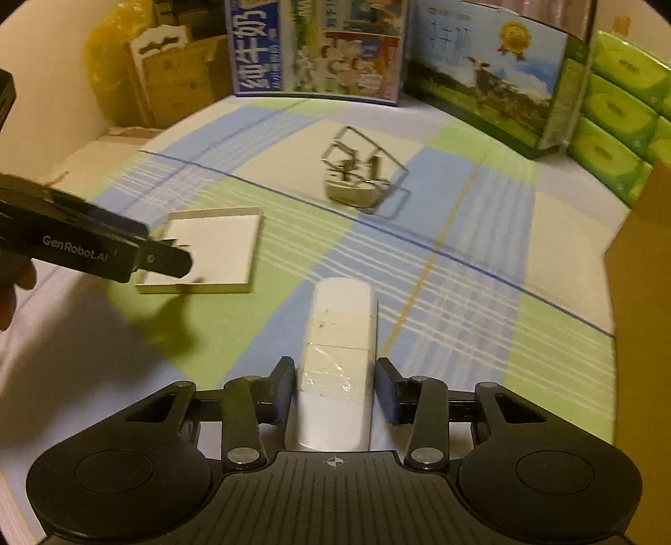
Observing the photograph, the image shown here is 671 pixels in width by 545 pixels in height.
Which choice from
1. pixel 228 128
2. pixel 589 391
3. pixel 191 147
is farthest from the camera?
pixel 228 128

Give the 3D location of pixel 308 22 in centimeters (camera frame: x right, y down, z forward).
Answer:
(-3.8, -38.8, 33.1)

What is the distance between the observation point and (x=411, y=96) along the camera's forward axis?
465mm

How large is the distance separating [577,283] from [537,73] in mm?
273

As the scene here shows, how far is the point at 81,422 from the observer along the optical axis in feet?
0.437

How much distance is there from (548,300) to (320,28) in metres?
0.449

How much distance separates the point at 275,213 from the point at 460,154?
0.240m

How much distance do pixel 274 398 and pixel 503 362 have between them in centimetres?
14.6

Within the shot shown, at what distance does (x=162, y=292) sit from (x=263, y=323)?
0.081 m

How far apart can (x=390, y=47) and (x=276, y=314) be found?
41.0cm

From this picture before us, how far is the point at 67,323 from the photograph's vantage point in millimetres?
177

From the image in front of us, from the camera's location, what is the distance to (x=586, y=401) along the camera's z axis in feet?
0.492

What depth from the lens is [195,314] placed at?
0.619 ft

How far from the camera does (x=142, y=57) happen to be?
84.6 cm

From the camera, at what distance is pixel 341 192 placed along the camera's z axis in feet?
0.826

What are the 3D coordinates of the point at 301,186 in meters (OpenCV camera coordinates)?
(-0.031, -0.096, 0.279)

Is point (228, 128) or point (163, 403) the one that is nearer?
point (163, 403)

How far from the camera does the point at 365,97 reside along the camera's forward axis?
420 mm

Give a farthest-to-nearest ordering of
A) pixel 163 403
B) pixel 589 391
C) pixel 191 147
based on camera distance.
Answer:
pixel 191 147
pixel 589 391
pixel 163 403

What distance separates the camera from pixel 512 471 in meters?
0.048

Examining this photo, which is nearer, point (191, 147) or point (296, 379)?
point (296, 379)

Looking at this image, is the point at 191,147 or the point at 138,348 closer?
the point at 138,348

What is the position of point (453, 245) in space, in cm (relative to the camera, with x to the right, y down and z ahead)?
(9.4, -3.6, 23.5)
